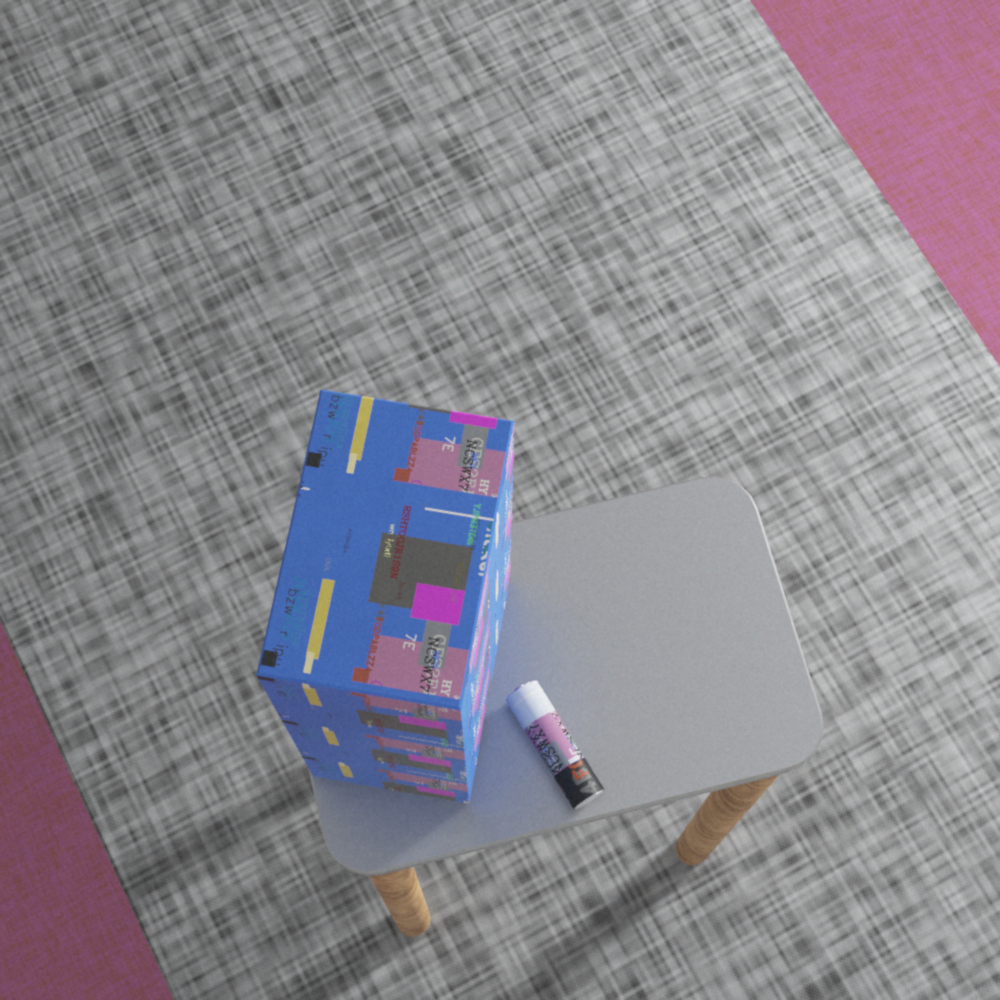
Where along the depth axis is the battery at <554, 744>, counting from the camera? (in cm) Return JSON. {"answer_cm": 66.7}
What's the camera's distance to the box at <392, 594>? (in cm) Return JSON. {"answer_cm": 52.3}
Verify: the surface at <618, 365> has smaller depth from the camera than the surface at <717, 837>. Return JSON. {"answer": false}
